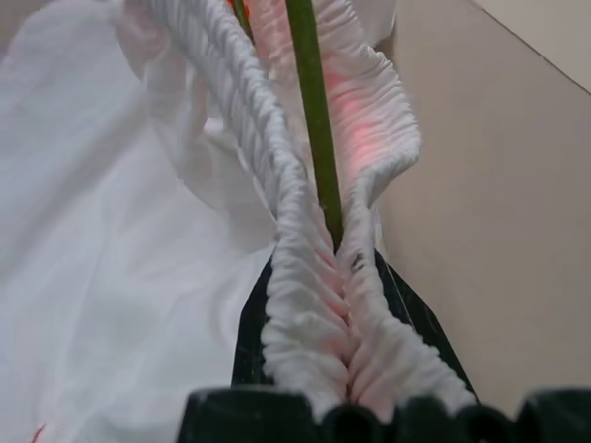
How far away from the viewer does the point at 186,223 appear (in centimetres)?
19.5

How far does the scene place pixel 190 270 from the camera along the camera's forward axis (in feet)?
0.601

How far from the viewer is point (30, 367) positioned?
164 millimetres

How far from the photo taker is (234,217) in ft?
0.618

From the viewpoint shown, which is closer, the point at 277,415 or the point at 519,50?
the point at 277,415

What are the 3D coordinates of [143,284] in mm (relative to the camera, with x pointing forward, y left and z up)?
(180, 73, -30)

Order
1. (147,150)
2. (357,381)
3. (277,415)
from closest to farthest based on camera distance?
(277,415), (357,381), (147,150)

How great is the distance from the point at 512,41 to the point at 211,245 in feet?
0.708

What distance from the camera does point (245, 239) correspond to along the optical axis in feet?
0.608

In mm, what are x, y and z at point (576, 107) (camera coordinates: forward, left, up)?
(208, -156, 64)

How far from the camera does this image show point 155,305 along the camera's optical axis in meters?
0.174

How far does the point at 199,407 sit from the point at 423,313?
47 mm

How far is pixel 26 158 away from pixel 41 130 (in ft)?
0.062

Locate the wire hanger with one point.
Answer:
(315, 110)

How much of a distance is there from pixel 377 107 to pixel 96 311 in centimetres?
15.4

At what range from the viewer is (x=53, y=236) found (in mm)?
191

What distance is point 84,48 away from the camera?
0.780ft

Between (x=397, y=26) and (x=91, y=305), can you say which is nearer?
(x=91, y=305)
